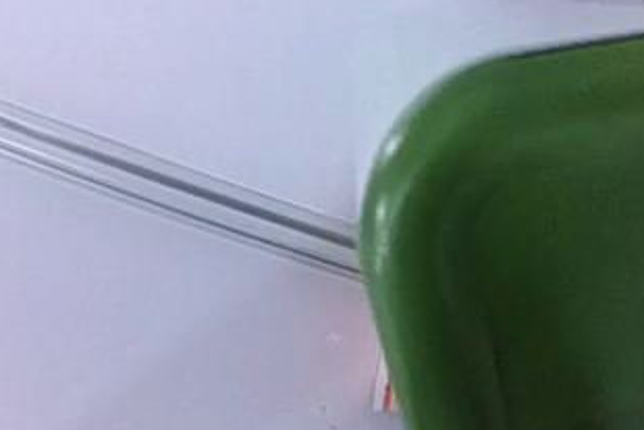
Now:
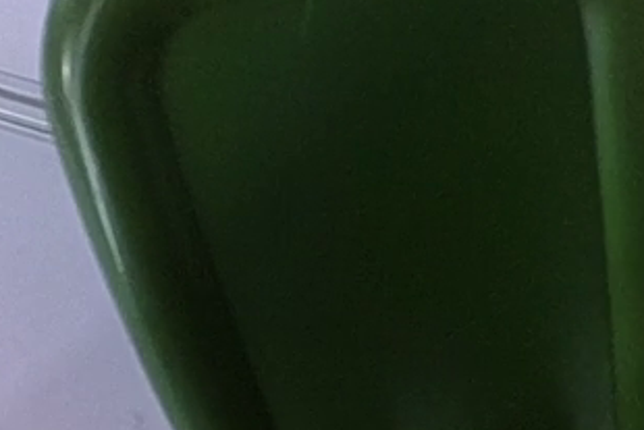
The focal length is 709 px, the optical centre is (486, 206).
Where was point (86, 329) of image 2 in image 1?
[124, 374]
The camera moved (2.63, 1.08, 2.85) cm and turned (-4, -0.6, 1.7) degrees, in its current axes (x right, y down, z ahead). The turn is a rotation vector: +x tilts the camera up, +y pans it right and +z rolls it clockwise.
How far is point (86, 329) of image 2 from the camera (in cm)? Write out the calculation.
In image 1: (124, 374)
Lens distortion: too large to triangulate
Depth by eye: about 42.3 cm
